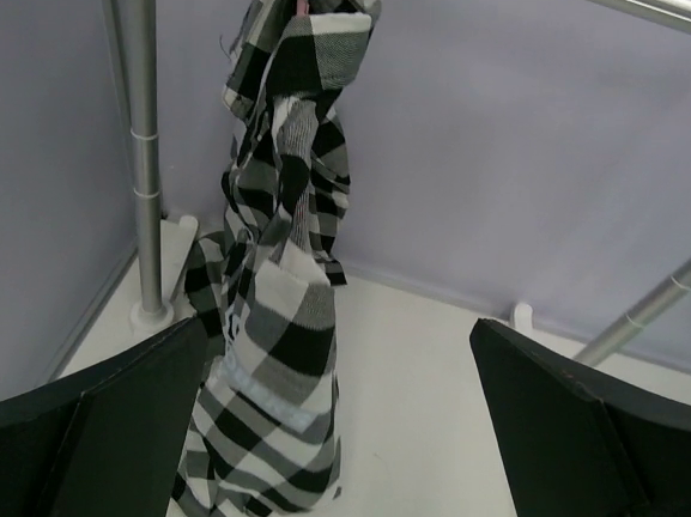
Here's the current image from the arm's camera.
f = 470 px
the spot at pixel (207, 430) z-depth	389 millimetres
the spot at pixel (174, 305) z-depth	658 millimetres
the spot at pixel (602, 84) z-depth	493 millimetres
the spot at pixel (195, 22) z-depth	530 millimetres
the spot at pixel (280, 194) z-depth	244 millimetres
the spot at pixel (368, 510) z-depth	539 millimetres
